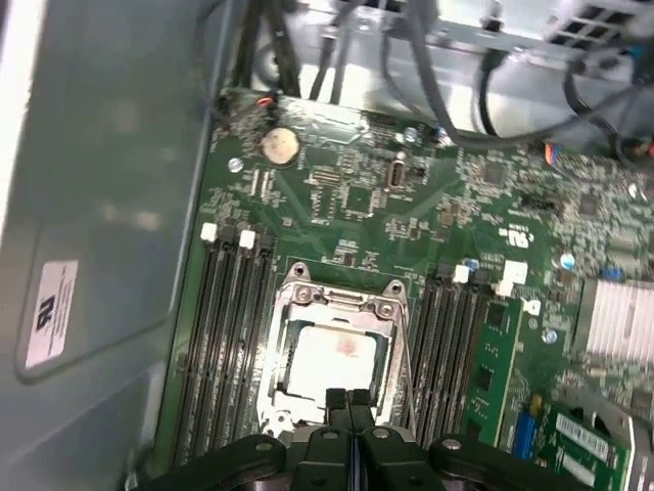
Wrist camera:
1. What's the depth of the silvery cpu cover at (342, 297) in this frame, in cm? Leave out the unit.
22.3
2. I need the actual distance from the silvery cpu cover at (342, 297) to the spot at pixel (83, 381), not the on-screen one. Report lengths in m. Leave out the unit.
0.127
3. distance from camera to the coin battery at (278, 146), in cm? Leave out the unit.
22.3
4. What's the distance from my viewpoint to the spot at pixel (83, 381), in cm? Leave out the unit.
14.3
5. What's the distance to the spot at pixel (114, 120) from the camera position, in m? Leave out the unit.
0.128
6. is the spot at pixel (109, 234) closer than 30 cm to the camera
yes
